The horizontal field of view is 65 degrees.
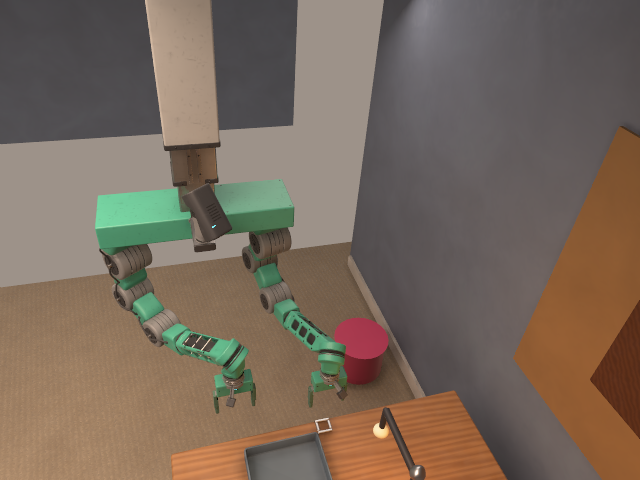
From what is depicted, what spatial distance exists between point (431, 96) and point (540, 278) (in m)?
1.042

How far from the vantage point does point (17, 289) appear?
345.4 centimetres

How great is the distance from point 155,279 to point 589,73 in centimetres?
300.0

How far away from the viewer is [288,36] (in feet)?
16.982

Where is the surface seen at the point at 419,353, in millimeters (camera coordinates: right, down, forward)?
(568, 648, 2891)

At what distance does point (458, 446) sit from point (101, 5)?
4.640 m

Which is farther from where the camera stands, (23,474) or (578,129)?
(23,474)

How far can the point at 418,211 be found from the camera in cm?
268.6

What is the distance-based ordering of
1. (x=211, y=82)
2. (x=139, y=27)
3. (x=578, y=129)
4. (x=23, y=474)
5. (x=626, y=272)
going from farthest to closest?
(x=139, y=27), (x=23, y=474), (x=578, y=129), (x=626, y=272), (x=211, y=82)

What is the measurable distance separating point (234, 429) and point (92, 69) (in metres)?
3.794

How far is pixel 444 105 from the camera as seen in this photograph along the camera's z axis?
7.576 ft

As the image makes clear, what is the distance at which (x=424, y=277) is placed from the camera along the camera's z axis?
8.902ft

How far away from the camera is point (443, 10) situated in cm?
222.1

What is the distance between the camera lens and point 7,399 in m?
2.787

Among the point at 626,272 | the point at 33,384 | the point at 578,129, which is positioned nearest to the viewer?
the point at 626,272

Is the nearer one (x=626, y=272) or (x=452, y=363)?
(x=626, y=272)

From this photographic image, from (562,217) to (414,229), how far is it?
43.71 inches

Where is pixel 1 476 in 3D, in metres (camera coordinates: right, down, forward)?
(-1.545, 1.147, 2.455)

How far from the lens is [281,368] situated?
3.077 meters

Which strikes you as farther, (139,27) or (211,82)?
(139,27)

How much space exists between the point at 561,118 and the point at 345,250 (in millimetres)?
2511

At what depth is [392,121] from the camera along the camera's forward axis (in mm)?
2858

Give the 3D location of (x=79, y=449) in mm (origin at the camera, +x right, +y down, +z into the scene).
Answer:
(-1230, 1072, 2589)
